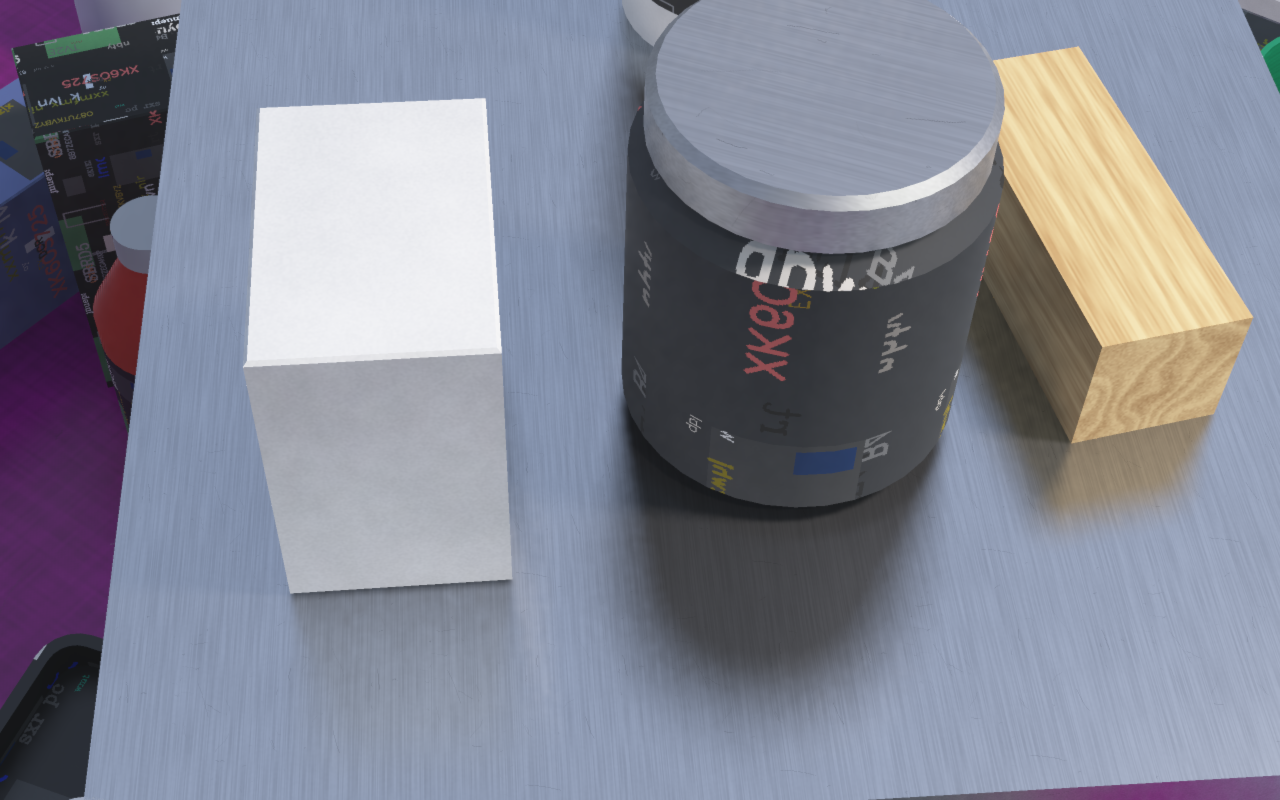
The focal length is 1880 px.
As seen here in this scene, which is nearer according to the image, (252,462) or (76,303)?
(252,462)

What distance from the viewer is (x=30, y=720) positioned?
2.443ft

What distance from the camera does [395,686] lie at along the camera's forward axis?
0.384m

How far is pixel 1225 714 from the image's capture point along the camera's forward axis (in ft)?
1.261

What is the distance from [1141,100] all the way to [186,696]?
295 mm

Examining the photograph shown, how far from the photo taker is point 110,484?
0.824 meters

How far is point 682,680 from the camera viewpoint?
1.267 ft

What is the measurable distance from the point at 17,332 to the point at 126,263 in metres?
0.178

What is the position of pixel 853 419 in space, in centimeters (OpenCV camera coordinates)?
(4.4, 0.4, 38.7)

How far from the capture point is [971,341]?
0.448 metres

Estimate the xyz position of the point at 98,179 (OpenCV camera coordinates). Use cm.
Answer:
(-22.1, -9.0, 76.8)

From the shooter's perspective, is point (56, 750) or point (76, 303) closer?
point (56, 750)

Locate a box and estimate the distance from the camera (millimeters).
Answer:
(378,344), 344 millimeters

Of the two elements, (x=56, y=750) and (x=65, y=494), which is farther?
(x=65, y=494)

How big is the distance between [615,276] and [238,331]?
91 millimetres

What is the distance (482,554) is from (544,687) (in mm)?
31

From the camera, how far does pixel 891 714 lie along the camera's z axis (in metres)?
0.382

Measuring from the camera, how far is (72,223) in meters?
0.780
